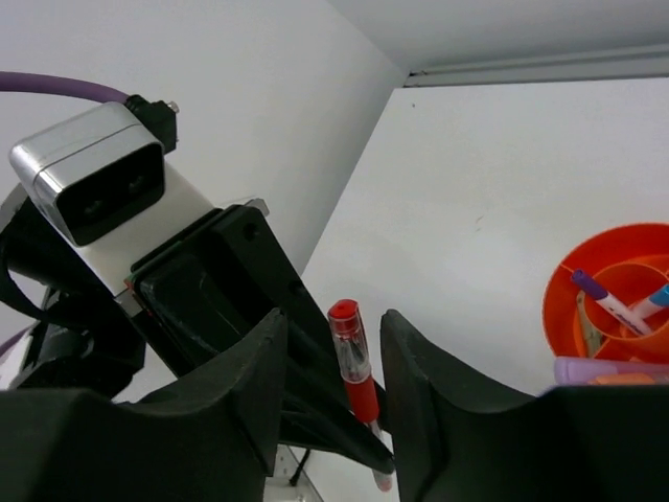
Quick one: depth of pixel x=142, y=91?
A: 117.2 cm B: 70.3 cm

B

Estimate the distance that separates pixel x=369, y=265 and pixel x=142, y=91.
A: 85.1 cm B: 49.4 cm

B

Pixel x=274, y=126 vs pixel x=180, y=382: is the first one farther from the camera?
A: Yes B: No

A

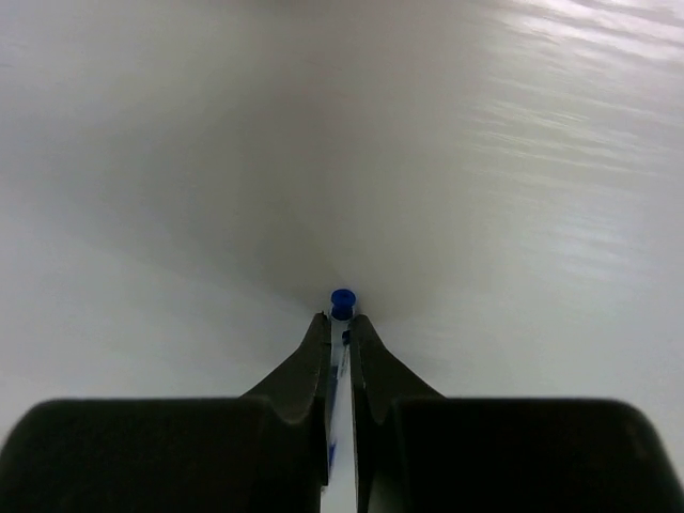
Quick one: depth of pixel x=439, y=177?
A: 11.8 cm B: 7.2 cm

A

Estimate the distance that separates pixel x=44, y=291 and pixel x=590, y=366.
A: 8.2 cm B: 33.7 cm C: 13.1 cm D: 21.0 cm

D

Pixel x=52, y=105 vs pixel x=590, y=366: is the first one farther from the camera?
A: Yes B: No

B

